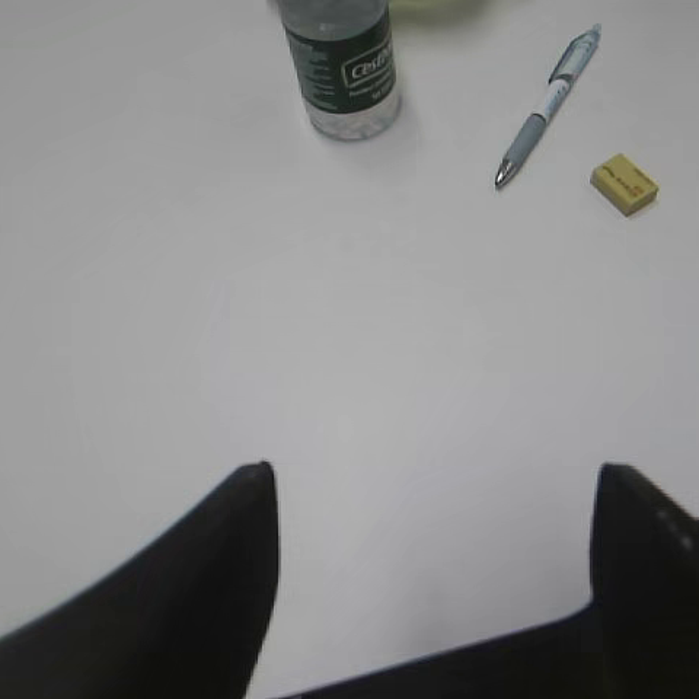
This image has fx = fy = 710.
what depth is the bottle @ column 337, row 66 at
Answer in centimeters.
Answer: 38.6
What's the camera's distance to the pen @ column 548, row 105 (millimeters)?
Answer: 434
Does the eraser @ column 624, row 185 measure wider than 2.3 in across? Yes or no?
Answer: no
